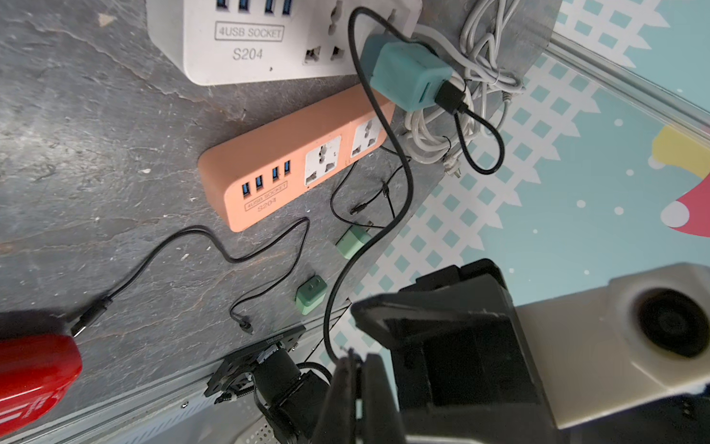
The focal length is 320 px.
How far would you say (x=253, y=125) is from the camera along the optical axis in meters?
0.210

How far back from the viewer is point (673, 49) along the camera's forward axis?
517 millimetres

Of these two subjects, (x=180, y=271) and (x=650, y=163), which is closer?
(x=180, y=271)

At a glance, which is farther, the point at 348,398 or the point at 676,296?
the point at 676,296

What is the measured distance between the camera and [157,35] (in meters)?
0.128

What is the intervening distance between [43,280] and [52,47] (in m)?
0.122

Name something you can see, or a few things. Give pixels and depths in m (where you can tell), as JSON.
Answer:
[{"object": "white strip", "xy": [250, 15], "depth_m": 0.128}, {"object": "black cable", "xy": [410, 181]}, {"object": "teal adapter", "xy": [408, 75], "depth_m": 0.177}]

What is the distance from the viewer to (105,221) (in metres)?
0.180

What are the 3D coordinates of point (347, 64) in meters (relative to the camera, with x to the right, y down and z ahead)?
(-0.004, -0.091, 0.191)

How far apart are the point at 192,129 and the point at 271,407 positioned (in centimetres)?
43.3

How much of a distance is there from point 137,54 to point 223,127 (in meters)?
0.061

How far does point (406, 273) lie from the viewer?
0.780m

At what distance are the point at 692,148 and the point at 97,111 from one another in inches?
35.30

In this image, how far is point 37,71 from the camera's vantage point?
0.117 m

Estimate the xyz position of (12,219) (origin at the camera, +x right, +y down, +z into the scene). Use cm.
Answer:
(-15.4, -0.1, 14.6)

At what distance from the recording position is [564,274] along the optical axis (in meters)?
0.662

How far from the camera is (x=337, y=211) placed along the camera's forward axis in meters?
0.403

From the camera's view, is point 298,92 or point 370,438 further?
point 298,92
